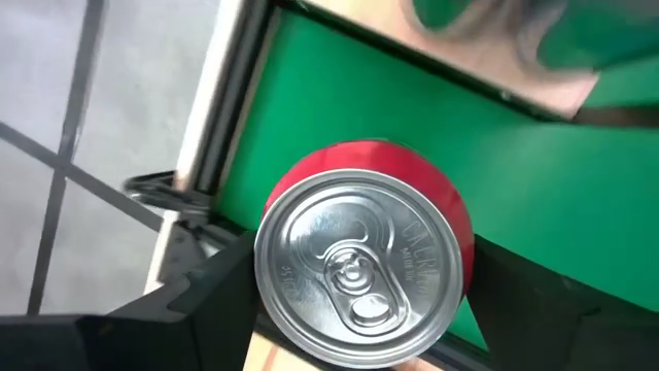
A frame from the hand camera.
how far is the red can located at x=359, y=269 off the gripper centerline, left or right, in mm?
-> 3 mm to the left
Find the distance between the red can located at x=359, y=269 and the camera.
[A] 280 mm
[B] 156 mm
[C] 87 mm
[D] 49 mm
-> C
